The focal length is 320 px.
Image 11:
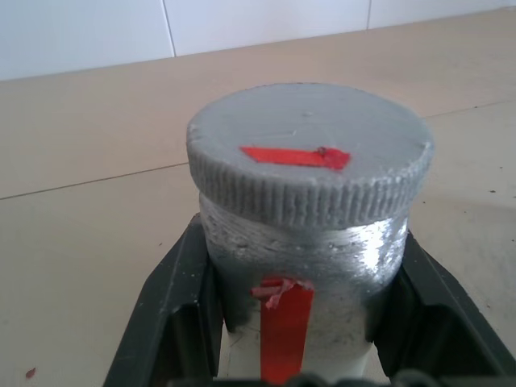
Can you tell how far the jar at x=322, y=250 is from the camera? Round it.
5 centimetres
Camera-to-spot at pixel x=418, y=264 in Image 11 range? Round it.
7 centimetres
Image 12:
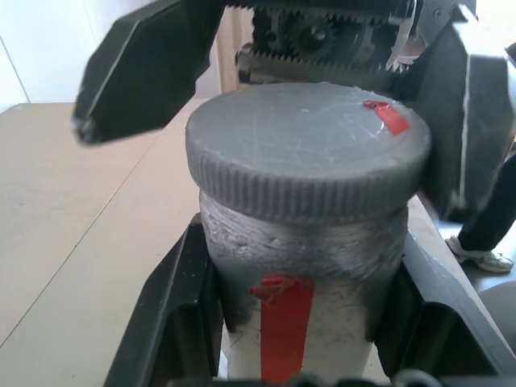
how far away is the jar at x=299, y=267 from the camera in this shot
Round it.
6 centimetres
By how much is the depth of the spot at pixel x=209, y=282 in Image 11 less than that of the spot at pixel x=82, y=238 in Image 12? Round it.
28 centimetres
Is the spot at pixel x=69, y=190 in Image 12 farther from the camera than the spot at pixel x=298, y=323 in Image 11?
yes
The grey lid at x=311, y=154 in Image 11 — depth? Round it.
6 centimetres
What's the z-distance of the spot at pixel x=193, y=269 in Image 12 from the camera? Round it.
7 centimetres
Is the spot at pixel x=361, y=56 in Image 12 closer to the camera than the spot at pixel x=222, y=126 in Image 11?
no
